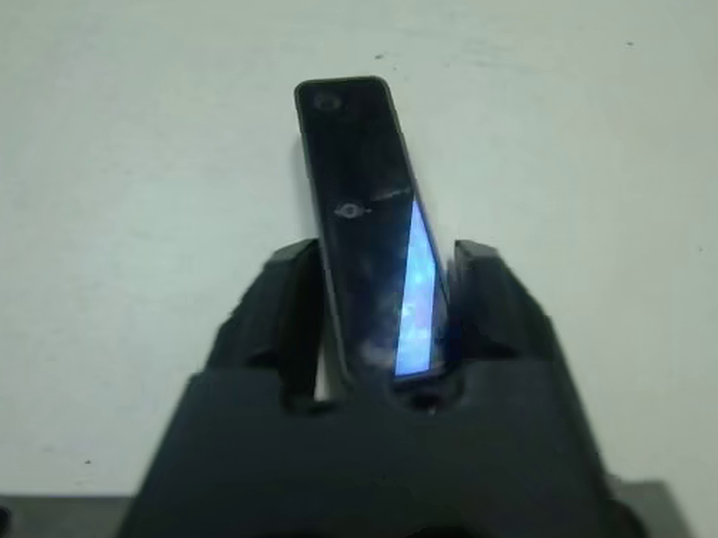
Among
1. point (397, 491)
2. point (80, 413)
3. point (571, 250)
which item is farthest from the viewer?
point (571, 250)

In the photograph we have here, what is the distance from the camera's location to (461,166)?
0.134 meters

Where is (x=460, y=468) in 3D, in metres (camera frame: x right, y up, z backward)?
(0.012, -0.024, -0.049)

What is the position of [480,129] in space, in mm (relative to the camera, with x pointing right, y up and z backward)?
(41, 47, -142)

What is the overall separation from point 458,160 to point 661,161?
7.0 centimetres

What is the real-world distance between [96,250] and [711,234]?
0.182 m

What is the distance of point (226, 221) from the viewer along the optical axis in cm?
12.4

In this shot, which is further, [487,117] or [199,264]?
[487,117]

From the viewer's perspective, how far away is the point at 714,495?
0.310 feet

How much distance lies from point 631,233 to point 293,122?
0.113m

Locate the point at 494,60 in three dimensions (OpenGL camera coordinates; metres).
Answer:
(0.051, 0.078, -0.156)

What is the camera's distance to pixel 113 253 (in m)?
0.119

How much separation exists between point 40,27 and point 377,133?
0.461 ft

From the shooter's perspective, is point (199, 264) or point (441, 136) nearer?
point (199, 264)

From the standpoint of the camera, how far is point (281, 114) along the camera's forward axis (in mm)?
142

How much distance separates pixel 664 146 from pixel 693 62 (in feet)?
0.172

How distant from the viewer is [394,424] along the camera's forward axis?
2.16 inches

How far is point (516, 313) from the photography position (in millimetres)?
79

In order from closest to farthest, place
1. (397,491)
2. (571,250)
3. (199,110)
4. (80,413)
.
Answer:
(397,491), (80,413), (571,250), (199,110)

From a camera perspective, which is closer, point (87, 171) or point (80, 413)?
point (80, 413)

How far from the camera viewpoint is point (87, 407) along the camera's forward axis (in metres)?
0.102

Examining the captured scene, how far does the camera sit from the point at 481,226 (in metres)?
0.125

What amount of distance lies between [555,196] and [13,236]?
0.158 metres
